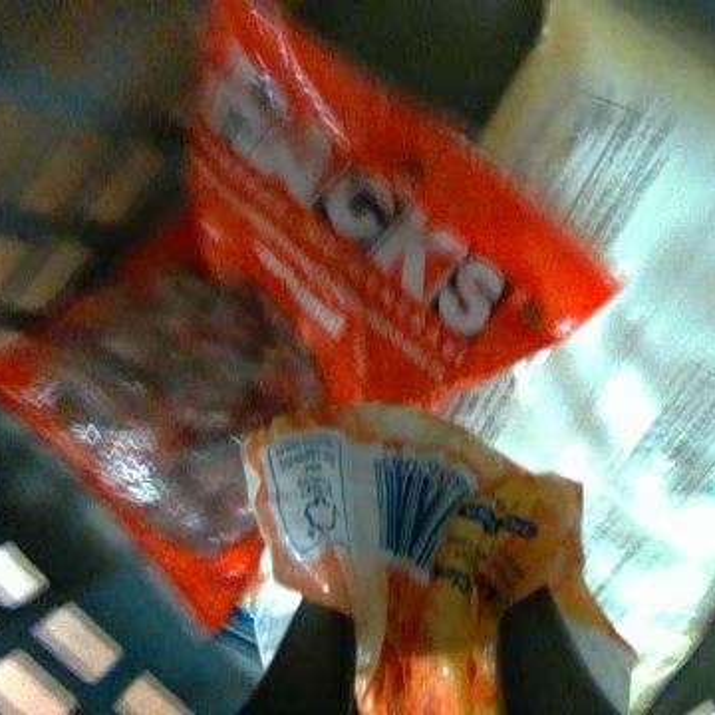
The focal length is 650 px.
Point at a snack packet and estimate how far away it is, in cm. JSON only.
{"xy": [418, 533], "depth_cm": 7.9}
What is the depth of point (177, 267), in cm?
18.2
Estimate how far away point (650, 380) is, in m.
0.16
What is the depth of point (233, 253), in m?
0.17
